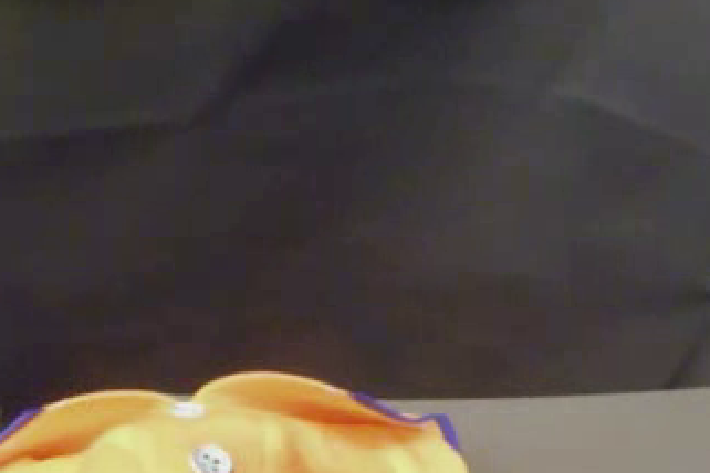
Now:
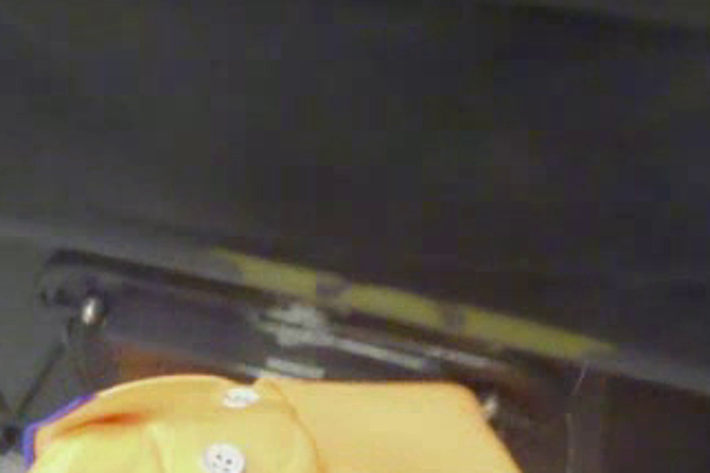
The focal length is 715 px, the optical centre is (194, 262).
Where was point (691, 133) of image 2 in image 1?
[152, 211]
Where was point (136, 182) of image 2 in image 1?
out of view
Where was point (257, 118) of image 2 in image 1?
out of view
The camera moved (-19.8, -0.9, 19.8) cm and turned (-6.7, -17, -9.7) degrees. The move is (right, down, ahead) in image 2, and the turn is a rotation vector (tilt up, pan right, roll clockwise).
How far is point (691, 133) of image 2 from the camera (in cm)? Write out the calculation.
Same point in image 1: (152, 211)
Lens distortion: too large to triangulate
Depth by eye: about 42.2 cm
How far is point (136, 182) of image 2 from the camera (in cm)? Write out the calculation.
Same point in image 1: out of view, so can't triangulate
Depth by eye: about 68.0 cm
